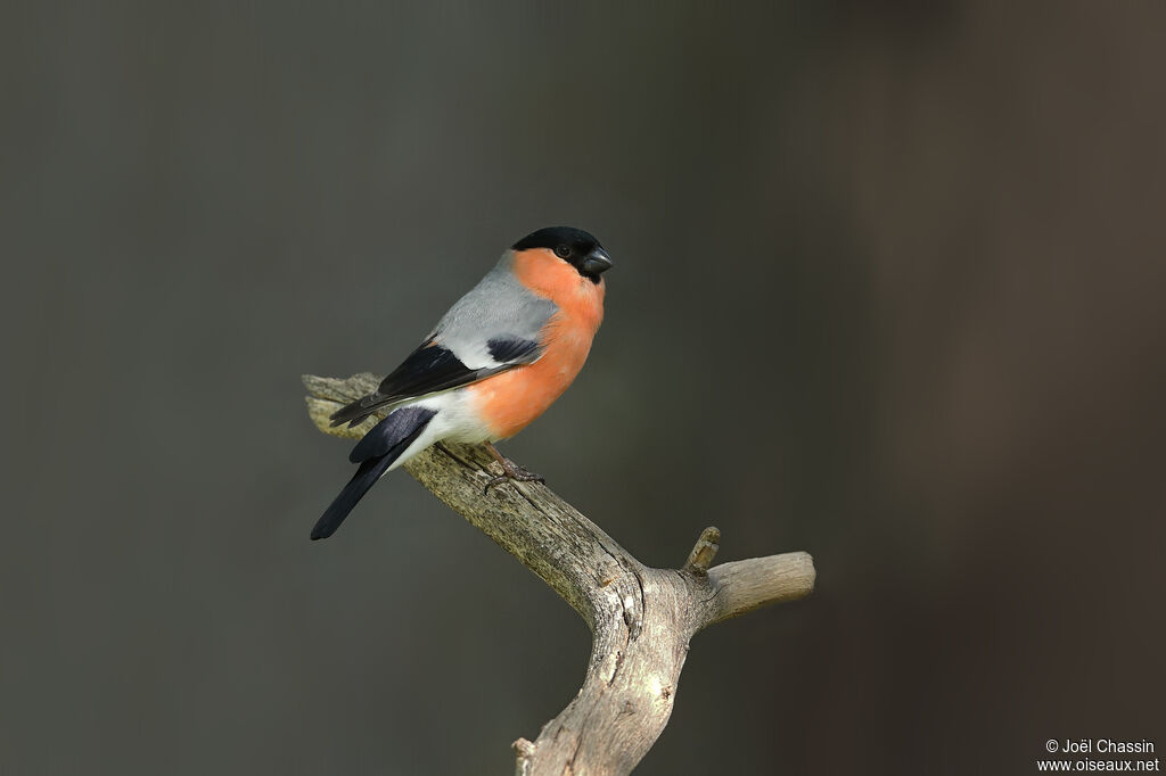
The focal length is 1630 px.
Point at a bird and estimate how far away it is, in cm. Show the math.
Pixel: (484, 364)
Edge pixels: (311, 531), (602, 249)
Size in pixels = √((602 − 311)² + (531 − 249)²) = 405 px
True size ≈ 15.3 cm
Distance from the camera = focal length × true size ÷ size in pixels = 1630 × 15.3 ÷ 405 = 61.6 cm
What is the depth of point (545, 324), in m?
0.618
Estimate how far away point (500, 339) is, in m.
0.611
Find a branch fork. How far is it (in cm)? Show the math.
Pixel: (597, 593)
Edge pixels: (306, 377), (678, 674)
Size in pixels = √((678 − 306)² + (674 − 377)²) = 476 px
True size ≈ 16.9 cm
Distance from the camera = focal length × true size ÷ size in pixels = 1630 × 16.9 ÷ 476 = 57.9 cm
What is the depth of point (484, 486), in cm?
64.2
